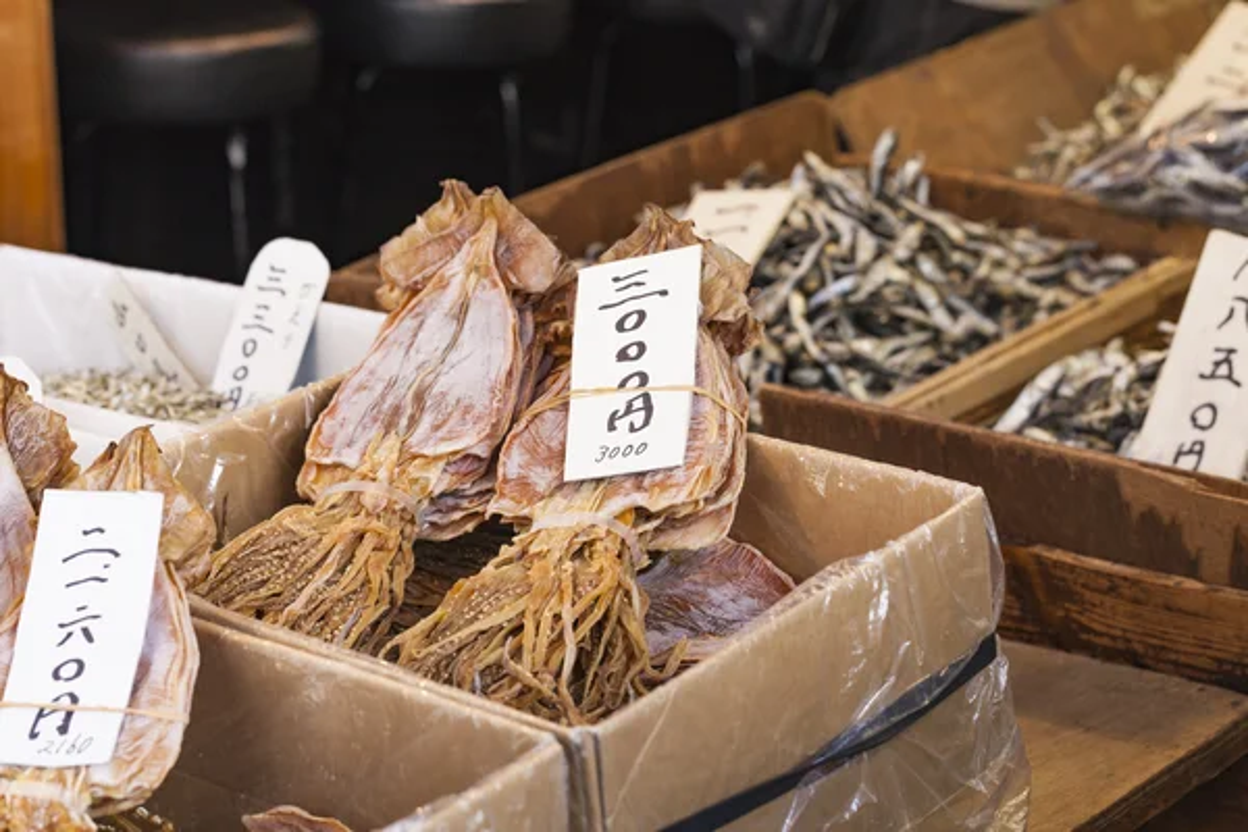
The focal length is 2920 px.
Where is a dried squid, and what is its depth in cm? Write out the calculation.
Pixel: (595, 531)
Edge pixels: (500, 697), (745, 265)
Span in pixels = √((745 - 500)² + (697 - 265)²) = 497 px
Real span ≈ 28.3 cm
Depth = focal length · real span / span in pixels = 2920 · 28.3 / 497 = 166.3 cm
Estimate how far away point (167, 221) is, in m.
3.729
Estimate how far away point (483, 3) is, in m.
3.211
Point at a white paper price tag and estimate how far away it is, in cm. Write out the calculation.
Pixel: (633, 358)
Edge pixels: (612, 475), (654, 254)
Span in pixels = √((654 - 612)² + (475 - 254)²) = 225 px
Real span ≈ 13.2 cm
Depth = focal length · real span / span in pixels = 2920 · 13.2 / 225 = 171.3 cm
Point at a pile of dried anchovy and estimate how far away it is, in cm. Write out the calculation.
Pixel: (899, 279)
Edge pixels: (754, 300), (1136, 267)
Span in pixels = √((1136 - 754)² + (300 - 267)²) = 383 px
Real span ≈ 34.7 cm
Depth = focal length · real span / span in pixels = 2920 · 34.7 / 383 = 264.6 cm
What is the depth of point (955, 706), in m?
1.706
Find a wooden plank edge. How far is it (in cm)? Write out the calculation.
Pixel: (1047, 342)
Edge pixels: (901, 408), (1192, 267)
Span in pixels = √((1192 - 901)² + (408 - 267)²) = 323 px
Real span ≈ 27.0 cm
Depth = focal length · real span / span in pixels = 2920 · 27.0 / 323 = 244.1 cm
